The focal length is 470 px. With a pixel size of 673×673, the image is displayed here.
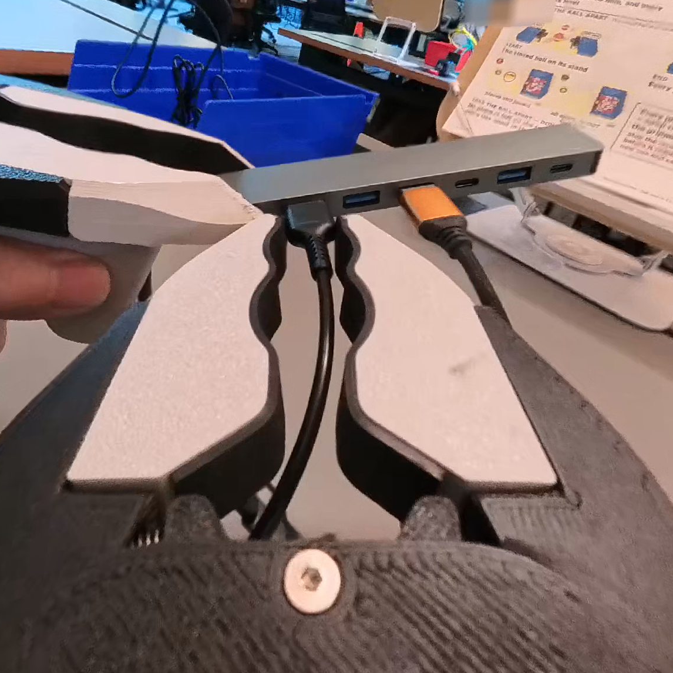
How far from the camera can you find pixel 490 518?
0.217ft

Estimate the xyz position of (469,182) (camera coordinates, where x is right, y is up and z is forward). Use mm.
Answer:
(45, 55, 157)

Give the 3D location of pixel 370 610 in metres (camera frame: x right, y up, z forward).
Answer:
(0.003, -0.026, 0.054)

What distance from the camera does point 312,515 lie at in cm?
23.1

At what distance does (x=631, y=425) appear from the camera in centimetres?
33.9

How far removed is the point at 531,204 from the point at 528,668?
22.62 inches

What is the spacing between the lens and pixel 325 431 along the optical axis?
0.269 meters

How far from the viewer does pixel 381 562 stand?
0.058m

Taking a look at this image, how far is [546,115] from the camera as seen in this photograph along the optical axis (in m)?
0.414

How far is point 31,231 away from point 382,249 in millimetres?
92

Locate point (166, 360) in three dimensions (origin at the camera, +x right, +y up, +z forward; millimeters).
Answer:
(-30, -3, 82)

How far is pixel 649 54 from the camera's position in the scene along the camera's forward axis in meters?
0.381

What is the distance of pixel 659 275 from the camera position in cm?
55.0

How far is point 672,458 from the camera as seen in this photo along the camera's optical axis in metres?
0.324
